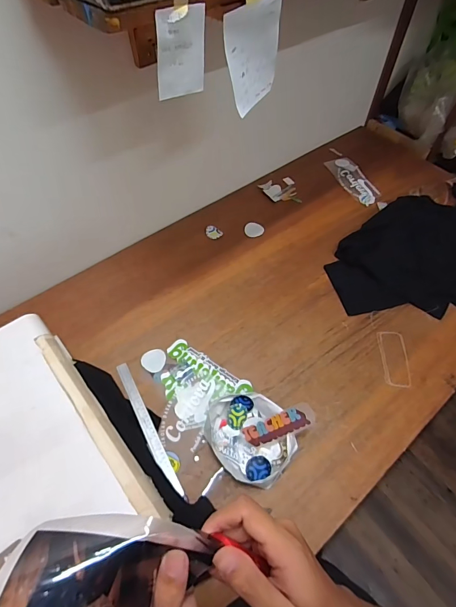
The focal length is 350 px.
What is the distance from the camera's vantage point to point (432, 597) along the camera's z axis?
1259 mm

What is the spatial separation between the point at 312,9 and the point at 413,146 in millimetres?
622

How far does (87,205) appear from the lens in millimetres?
1000

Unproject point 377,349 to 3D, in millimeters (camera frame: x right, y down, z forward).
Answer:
(389, 119, 907)

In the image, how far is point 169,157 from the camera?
1054 millimetres

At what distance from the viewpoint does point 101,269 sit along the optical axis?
1065 millimetres

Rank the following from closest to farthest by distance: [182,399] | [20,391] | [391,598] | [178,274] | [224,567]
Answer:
[224,567] → [20,391] → [182,399] → [178,274] → [391,598]

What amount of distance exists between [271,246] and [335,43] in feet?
2.544

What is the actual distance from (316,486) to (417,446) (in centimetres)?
106.5

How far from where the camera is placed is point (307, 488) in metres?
0.715

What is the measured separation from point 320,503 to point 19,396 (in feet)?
2.042

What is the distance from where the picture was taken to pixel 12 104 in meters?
0.789

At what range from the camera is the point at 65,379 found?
2.161 feet

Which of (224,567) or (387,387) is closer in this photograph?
(224,567)

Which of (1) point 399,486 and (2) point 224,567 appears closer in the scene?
(2) point 224,567

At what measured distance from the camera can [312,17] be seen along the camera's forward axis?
1.257 metres

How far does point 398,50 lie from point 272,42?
1.071m

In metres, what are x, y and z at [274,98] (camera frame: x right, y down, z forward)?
(0.159, -0.705, 1.198)

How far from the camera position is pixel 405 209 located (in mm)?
1193

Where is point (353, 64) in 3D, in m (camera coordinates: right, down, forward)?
(0.465, -0.884, 1.289)

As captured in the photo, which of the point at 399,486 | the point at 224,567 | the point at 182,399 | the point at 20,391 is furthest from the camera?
the point at 399,486

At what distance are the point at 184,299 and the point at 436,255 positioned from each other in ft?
2.872

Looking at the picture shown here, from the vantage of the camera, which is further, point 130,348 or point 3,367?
point 130,348
